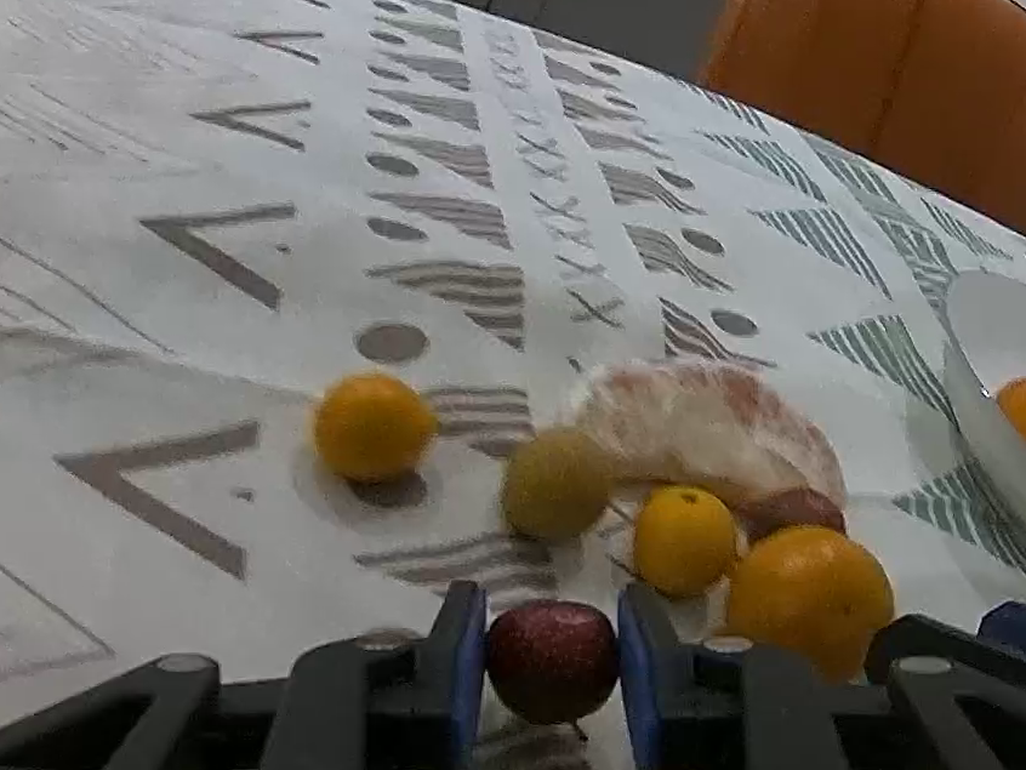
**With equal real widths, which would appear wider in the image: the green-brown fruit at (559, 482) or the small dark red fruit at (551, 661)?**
the small dark red fruit

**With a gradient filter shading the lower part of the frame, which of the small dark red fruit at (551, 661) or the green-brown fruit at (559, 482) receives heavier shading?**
the small dark red fruit

